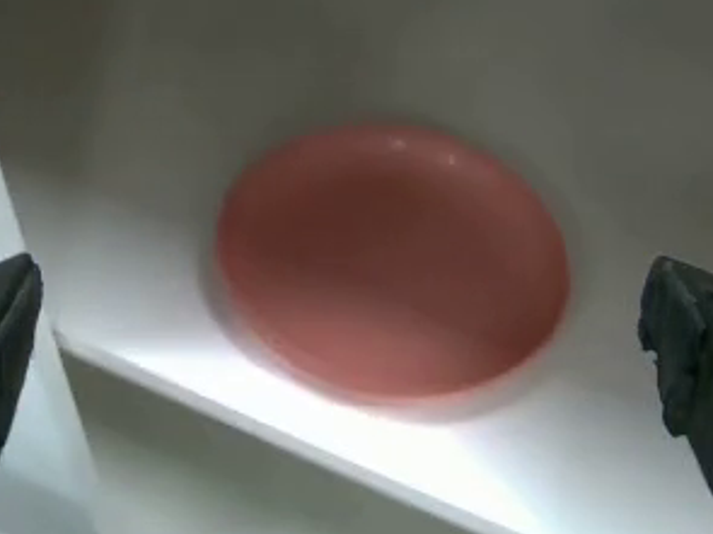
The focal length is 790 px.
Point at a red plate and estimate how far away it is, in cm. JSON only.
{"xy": [397, 259], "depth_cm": 35.6}
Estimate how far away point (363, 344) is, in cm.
33.1
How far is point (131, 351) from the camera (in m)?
0.34
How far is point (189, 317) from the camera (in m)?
0.35
